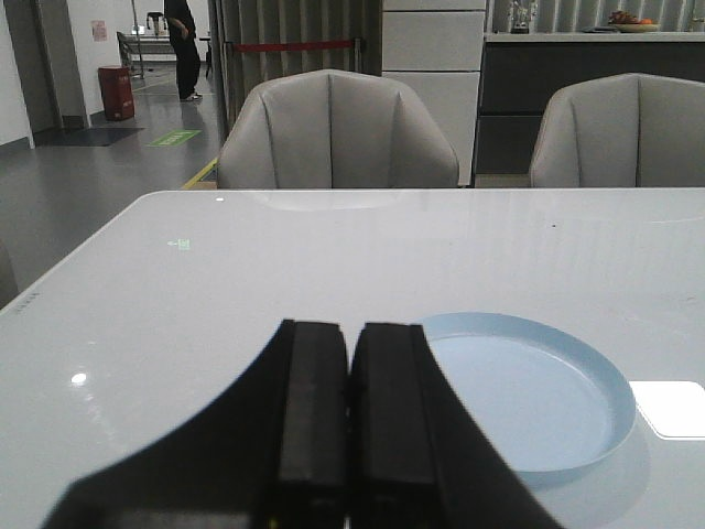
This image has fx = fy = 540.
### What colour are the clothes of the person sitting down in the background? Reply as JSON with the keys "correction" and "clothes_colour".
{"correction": "The person is standing, not sitting", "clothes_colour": "black"}

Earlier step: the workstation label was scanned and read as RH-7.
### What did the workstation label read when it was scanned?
The workstation label read RH-7.

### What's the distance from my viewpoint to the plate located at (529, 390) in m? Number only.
0.411

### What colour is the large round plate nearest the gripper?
Light blue

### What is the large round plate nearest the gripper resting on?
The plate is resting on a shiny white table.

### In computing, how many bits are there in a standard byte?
Eight bits

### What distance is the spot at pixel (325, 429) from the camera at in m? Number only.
0.080

